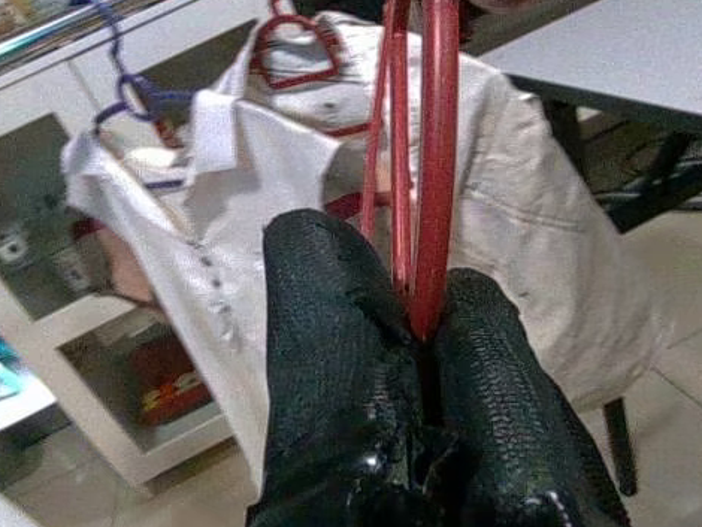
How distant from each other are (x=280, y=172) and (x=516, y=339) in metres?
0.410

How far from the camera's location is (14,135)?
0.941 m

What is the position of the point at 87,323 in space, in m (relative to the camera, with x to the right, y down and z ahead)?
(-0.471, 0.106, 1.097)

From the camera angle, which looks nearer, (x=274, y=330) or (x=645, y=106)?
(x=274, y=330)

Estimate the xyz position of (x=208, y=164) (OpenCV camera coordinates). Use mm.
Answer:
(-112, -77, 473)

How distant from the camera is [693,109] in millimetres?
389

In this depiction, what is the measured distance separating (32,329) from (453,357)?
3.786 ft

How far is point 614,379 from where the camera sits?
2.000ft

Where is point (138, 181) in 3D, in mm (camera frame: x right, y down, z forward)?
(-194, -75, 552)

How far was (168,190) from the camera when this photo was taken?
554 millimetres

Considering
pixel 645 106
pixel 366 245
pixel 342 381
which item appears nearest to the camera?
pixel 342 381

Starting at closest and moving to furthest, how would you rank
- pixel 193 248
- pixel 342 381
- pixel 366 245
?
pixel 342 381 → pixel 366 245 → pixel 193 248

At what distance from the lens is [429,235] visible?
0.073 metres

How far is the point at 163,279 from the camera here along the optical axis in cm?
58.6

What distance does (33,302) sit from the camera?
1070 mm

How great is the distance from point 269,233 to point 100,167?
51.4 cm

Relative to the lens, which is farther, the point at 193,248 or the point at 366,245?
the point at 193,248

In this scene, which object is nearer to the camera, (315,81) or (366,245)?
(366,245)

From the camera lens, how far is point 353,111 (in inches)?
20.77

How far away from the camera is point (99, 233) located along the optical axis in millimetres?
623

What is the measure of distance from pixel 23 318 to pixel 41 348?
0.067 metres

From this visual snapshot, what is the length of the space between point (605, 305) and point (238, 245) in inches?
13.50

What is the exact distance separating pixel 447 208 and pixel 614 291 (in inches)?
21.54
